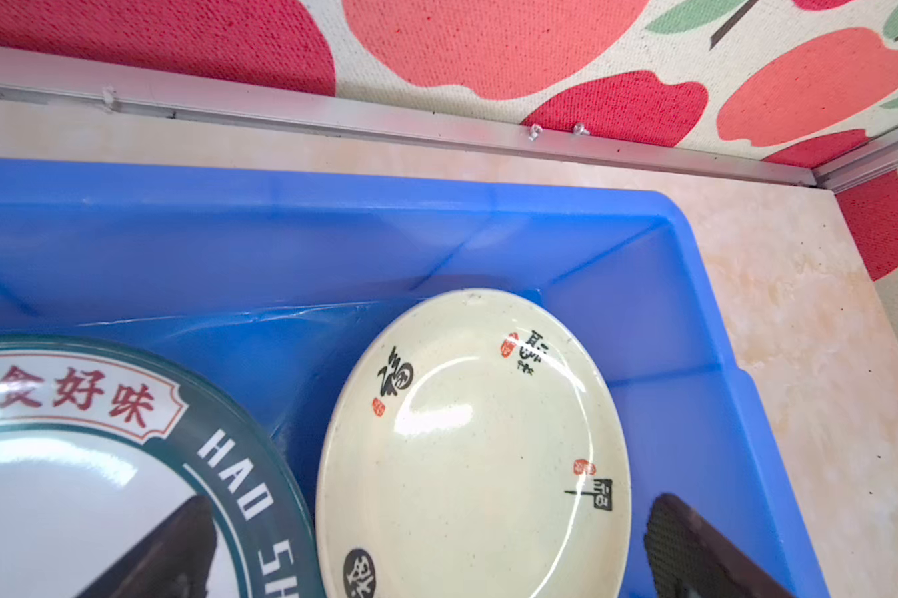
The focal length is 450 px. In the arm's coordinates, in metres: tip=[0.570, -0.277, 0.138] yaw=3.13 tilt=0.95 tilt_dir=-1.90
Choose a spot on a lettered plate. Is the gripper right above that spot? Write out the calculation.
Lettered plate: at (53, 505)
Spot straight below the gripper: (339, 498)
Error right in the picture ≈ -0.087 m
Error up in the picture ≈ 0.001 m
Picture right, in the arm's axes = (cos(yaw), sin(yaw)) = (cos(3.13), sin(3.13)) = (-1.000, 0.012)
Picture up, in the arm's axes = (-sin(yaw), cos(yaw)) = (-0.012, -1.000)
Move = error right × picture right + error up × picture up = -0.087 × (-1.000, 0.012) + 0.001 × (-0.012, -1.000) = (0.087, -0.002) m
Goal = tip + move = (0.570, -0.277) + (0.087, -0.002) = (0.657, -0.279) m
Distance to move = √(0.087² + (-0.002)²) = 0.087 m
Lined up (within 0.02 m)? 0.087 ≥ 0.02, so no
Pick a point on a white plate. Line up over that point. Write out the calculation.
White plate: at (471, 513)
Spot straight below the gripper: (339, 498)
Error right in the picture ≈ 0.061 m
Error up in the picture ≈ -0.007 m
Picture right, in the arm's axes = (cos(yaw), sin(yaw)) = (cos(3.13), sin(3.13)) = (-1.000, 0.012)
Picture up, in the arm's axes = (-sin(yaw), cos(yaw)) = (-0.012, -1.000)
Move = error right × picture right + error up × picture up = 0.061 × (-1.000, 0.012) + (-0.007) × (-0.012, -1.000) = (-0.061, 0.008) m
Goal = tip + move = (0.570, -0.277) + (-0.061, 0.008) = (0.509, -0.269) m
Distance to move = √((-0.061)² + 0.008²) = 0.062 m
Lined up before the move (within 0.02 m)? 0.062 ≥ 0.02, so no
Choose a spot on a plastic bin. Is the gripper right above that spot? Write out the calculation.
Plastic bin: at (245, 272)
Spot straight below the gripper: (339, 498)
Error right in the picture ≈ -0.044 m
Error up in the picture ≈ 0.070 m
Picture right, in the arm's axes = (cos(yaw), sin(yaw)) = (cos(3.13), sin(3.13)) = (-1.000, 0.012)
Picture up, in the arm's axes = (-sin(yaw), cos(yaw)) = (-0.012, -1.000)
Move = error right × picture right + error up × picture up = -0.044 × (-1.000, 0.012) + 0.070 × (-0.012, -1.000) = (0.043, -0.071) m
Goal = tip + move = (0.570, -0.277) + (0.043, -0.071) = (0.613, -0.348) m
Distance to move = √(0.043² + (-0.071)²) = 0.083 m
Lined up (within 0.02 m)? 0.083 ≥ 0.02, so no
